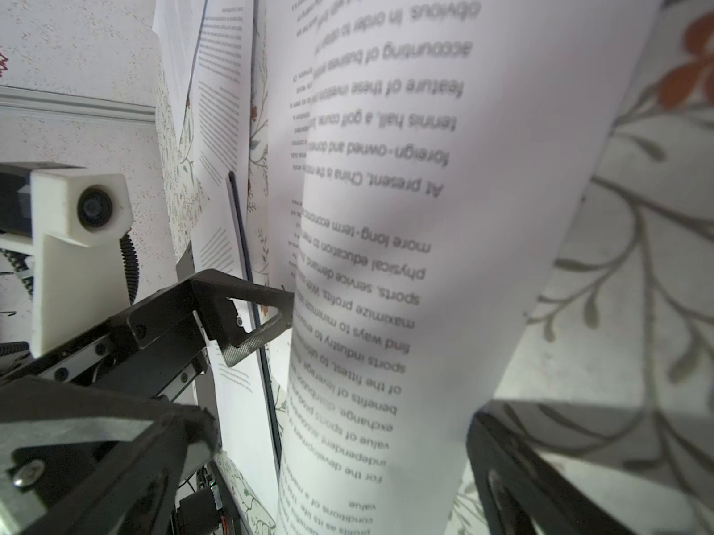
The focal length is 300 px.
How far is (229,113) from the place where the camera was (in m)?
0.253

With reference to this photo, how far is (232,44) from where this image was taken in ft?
0.739

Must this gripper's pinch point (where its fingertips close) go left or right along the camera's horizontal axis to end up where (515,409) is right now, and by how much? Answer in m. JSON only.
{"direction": "right", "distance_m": 0.055}

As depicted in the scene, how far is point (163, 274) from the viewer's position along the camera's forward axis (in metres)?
0.728

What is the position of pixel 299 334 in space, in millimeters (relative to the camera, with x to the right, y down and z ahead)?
(-22, 23, 110)

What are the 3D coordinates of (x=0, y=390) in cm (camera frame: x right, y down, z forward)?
(-12.2, 4.0, 9.2)

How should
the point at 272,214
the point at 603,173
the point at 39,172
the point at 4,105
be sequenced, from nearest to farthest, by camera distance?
the point at 603,173
the point at 39,172
the point at 272,214
the point at 4,105

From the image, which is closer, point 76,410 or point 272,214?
point 76,410

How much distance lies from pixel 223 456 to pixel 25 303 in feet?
1.752

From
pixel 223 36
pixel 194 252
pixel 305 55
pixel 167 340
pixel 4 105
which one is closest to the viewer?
pixel 305 55

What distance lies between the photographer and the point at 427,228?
7.2 centimetres

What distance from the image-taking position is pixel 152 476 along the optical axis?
74 mm

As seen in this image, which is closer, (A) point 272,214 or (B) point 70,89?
(A) point 272,214

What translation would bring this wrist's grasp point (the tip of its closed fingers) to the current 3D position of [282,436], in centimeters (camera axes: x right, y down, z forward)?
(-5.4, 8.6, 15.5)

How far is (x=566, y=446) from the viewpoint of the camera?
8.3 centimetres

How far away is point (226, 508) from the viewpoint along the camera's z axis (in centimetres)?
44.5

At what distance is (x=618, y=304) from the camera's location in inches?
2.81

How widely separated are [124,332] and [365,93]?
16.7cm

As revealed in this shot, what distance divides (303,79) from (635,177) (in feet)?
0.475

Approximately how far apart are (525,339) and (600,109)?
5.4 centimetres

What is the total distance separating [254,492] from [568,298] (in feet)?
1.289

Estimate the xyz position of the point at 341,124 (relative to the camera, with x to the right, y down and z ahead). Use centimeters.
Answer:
(-0.5, -3.5, 7.8)

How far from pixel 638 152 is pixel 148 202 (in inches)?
35.13

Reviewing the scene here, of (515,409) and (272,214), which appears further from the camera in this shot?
(272,214)

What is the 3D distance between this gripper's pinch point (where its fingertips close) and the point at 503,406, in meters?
0.054

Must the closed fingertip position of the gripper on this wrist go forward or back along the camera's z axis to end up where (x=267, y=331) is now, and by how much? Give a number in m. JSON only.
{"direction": "forward", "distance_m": 0.096}

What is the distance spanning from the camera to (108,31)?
19.12 inches
